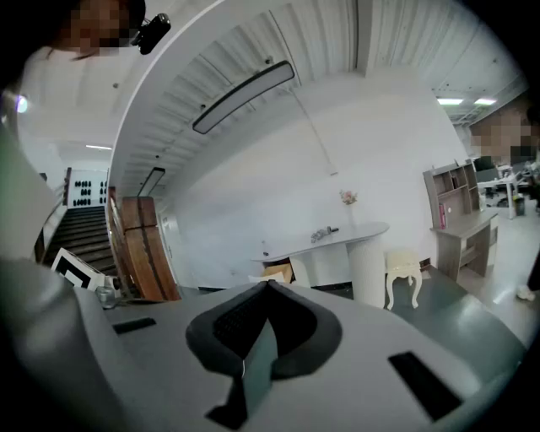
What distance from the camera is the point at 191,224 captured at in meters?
2.190

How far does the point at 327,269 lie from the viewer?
129.9 cm

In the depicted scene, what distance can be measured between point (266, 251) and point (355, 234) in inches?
27.94

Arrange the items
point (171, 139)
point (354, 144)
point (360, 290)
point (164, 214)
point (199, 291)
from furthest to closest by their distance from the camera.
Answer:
point (164, 214) → point (199, 291) → point (171, 139) → point (354, 144) → point (360, 290)

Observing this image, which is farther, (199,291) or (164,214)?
(164,214)

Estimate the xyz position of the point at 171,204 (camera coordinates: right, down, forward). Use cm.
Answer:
(-222.1, -30.1, 246.8)

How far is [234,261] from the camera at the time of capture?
1821 millimetres

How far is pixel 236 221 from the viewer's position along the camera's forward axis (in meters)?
1.739

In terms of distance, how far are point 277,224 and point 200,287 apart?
2.238m

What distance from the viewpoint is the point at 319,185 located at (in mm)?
1274

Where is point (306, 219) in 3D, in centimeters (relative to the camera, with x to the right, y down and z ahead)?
(40.2, 2.1, 136.0)

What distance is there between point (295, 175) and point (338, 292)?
4.630 feet

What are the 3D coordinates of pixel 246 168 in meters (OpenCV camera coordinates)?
(-0.303, -0.652, 1.601)

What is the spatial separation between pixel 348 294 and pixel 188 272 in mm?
2982

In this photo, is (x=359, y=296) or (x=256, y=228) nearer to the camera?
(x=359, y=296)

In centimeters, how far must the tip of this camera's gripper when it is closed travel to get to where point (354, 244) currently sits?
94.6

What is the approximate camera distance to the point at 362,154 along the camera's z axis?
106.0 cm

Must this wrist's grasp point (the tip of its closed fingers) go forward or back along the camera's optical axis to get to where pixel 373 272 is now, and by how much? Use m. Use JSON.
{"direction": "forward", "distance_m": 0.625}

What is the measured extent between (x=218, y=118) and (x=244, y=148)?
0.537 m

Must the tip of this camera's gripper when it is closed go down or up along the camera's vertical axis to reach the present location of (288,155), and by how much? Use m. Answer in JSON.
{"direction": "up", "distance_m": 0.767}

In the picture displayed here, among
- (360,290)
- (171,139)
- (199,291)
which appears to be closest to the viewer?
(360,290)

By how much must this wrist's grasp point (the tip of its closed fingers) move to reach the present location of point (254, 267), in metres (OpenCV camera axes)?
(-0.207, 0.626, 1.583)

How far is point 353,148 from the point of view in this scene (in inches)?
42.85

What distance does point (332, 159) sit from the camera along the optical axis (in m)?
1.193

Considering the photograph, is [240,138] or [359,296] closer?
[359,296]

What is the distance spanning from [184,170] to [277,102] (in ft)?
6.775

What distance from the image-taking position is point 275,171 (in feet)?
4.765
